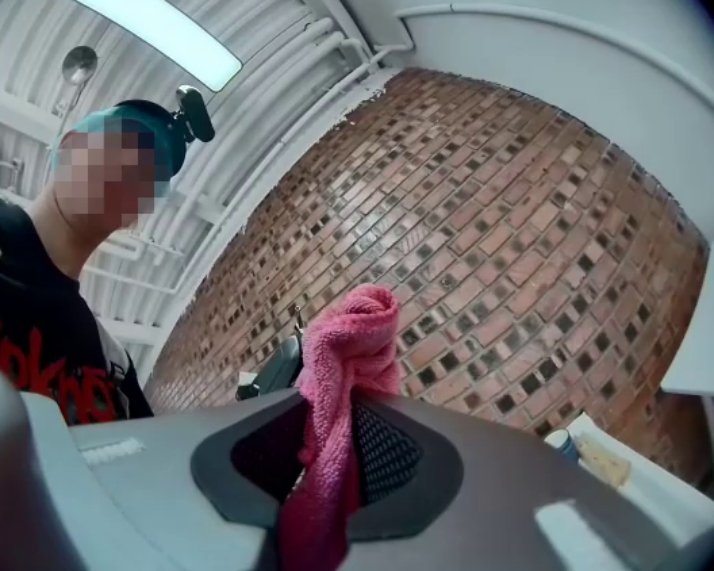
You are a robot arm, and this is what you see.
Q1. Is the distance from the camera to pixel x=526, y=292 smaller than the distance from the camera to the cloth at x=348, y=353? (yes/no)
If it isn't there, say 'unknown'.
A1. No

